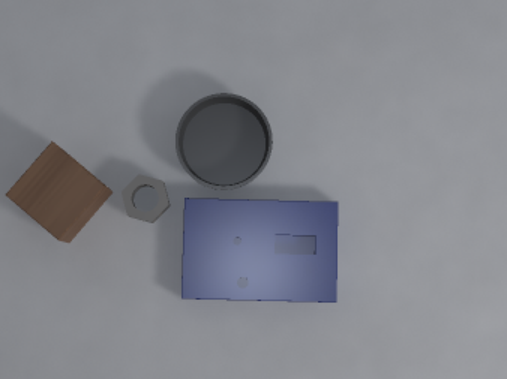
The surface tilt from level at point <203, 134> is 0°.
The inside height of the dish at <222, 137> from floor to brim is 13 millimetres.
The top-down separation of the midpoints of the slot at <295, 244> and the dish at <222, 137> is 75 millimetres.
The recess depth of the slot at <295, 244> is 8 millimetres.
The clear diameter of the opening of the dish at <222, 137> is 54 millimetres.
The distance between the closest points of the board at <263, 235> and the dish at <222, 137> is 5 millimetres.
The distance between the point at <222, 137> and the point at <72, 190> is 99 millimetres.
